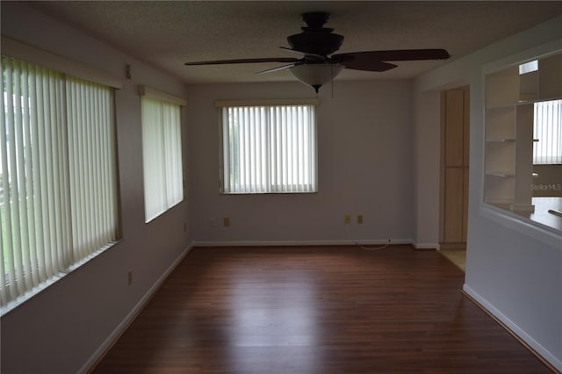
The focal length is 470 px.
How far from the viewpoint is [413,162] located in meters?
6.38

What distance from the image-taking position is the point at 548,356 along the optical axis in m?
3.12

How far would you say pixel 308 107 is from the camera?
6414 millimetres

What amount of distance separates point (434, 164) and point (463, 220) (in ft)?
2.86

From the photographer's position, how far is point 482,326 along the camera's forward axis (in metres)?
3.76

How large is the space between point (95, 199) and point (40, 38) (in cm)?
122

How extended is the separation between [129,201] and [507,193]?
3.29m

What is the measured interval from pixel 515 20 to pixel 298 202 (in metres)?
3.96

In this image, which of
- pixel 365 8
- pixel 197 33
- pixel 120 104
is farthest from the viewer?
pixel 120 104

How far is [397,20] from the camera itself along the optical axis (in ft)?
9.87

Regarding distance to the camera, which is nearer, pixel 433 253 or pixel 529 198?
pixel 529 198

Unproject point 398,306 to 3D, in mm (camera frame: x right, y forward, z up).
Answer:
(1049, 4199, -1073)

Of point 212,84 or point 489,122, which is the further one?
point 212,84

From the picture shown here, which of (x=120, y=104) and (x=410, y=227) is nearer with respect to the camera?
(x=120, y=104)

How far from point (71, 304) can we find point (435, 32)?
3.07m

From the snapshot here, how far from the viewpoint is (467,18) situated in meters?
2.98

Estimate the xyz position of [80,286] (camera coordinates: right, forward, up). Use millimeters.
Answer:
(-1316, 3078, -654)

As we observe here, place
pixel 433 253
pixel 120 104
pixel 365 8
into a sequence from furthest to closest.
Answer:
1. pixel 433 253
2. pixel 120 104
3. pixel 365 8

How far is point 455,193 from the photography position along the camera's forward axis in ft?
20.4

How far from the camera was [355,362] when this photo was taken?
3.21m

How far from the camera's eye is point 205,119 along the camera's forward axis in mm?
6492

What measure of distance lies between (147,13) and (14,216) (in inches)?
52.6

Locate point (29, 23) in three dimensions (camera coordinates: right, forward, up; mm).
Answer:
(-1359, 2535, 885)
